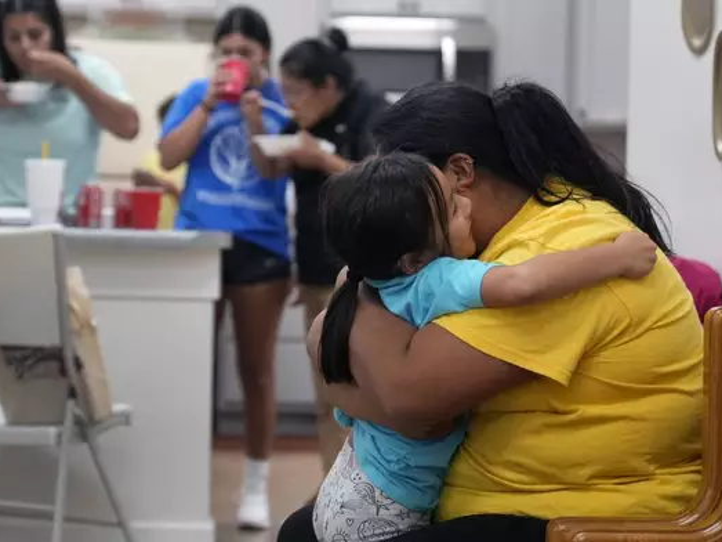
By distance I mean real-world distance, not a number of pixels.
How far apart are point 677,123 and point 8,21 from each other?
5.68 feet

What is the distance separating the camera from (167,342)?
9.93 feet

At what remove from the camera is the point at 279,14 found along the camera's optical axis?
5290mm

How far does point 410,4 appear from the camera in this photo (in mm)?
5291

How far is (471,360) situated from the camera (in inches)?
51.8

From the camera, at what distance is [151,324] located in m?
3.02

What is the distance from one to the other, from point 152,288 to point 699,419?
5.95ft

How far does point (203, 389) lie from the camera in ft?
9.98

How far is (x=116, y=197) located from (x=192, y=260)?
1.09 feet

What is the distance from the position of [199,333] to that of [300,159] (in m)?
0.49

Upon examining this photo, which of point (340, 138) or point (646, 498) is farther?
point (340, 138)

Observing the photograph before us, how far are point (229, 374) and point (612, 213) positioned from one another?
3762mm

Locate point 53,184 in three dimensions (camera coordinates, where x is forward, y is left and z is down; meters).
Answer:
(2.98, 0.73, -0.20)

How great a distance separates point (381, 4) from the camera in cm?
530

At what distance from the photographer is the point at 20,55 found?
326cm

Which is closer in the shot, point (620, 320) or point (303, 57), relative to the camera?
point (620, 320)

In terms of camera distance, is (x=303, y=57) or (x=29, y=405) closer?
(x=29, y=405)

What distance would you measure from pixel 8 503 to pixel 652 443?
1.68m

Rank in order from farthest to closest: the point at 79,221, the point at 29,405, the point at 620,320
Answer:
the point at 79,221 → the point at 29,405 → the point at 620,320

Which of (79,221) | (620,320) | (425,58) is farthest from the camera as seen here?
(425,58)

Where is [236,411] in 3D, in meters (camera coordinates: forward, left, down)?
(5.12, 0.50, 0.57)

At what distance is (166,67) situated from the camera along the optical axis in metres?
5.33

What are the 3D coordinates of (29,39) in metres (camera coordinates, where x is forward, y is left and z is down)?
(3.26, 0.86, -0.60)
